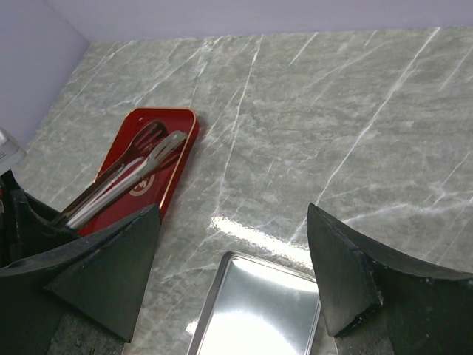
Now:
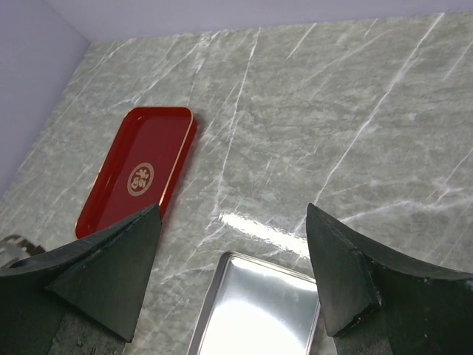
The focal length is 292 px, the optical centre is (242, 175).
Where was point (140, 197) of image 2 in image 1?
[140, 197]
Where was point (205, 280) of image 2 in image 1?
[206, 280]
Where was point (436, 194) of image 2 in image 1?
[432, 198]
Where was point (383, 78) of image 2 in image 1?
[382, 86]
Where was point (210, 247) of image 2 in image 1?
[211, 247]
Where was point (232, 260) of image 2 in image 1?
[233, 260]
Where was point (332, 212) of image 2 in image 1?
[333, 214]
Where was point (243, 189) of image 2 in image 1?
[245, 191]
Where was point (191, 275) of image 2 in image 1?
[191, 274]
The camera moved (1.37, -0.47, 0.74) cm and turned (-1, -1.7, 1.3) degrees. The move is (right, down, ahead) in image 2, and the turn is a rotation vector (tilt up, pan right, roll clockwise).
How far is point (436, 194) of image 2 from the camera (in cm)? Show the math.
Match in image 1: (432, 198)
Lens distortion: small
Without the rotation = (432, 198) rotated by (1, 1.7, -1.3) degrees = (445, 189)
Parallax in x = 445 - 436 = 9 px, too small to triangulate
Depth ≈ 25.7 cm
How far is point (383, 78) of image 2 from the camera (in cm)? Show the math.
Match in image 1: (382, 86)
Lens distortion: small
Without the rotation = (382, 86) rotated by (1, 1.7, -1.3) degrees = (391, 76)
Parallax in x = 391 - 383 = 8 px, too small to triangulate
Depth ≈ 32.3 cm
